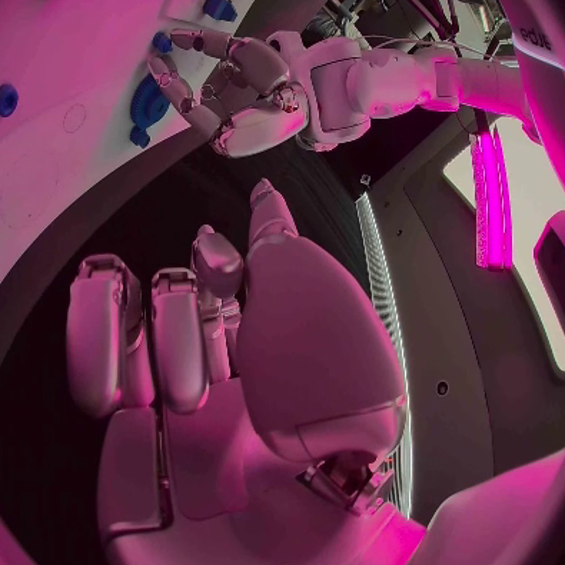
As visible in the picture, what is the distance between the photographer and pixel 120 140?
0.500 feet

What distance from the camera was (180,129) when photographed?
0.906ft

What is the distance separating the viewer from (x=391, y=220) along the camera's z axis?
2.299 meters

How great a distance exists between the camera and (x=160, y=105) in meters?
0.155

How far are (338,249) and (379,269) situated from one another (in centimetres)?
82.5

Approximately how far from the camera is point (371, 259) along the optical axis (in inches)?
92.62

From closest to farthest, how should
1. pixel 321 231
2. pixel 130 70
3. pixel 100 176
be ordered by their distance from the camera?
pixel 130 70 → pixel 100 176 → pixel 321 231

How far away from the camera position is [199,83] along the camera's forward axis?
225 millimetres

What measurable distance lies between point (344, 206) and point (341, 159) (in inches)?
26.94

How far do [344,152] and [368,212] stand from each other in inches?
31.40

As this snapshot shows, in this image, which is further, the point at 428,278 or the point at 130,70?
the point at 428,278

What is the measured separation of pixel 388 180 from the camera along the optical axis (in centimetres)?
255.9

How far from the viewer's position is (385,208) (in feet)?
8.016

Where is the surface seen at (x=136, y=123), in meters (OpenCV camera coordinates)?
(-0.163, -0.143, 0.146)

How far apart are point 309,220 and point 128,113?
4.537 ft

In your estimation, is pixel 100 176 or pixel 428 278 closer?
pixel 100 176

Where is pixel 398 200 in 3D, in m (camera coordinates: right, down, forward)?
(1.611, -0.853, 2.301)

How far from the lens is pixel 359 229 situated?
2.633 meters

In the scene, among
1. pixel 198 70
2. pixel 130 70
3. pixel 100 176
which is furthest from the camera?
pixel 198 70

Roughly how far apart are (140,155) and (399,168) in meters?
3.243

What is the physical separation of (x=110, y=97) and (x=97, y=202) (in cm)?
14.1

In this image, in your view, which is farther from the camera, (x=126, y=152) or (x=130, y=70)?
(x=126, y=152)

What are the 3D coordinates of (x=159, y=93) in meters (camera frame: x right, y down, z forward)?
(-0.134, -0.168, 0.143)
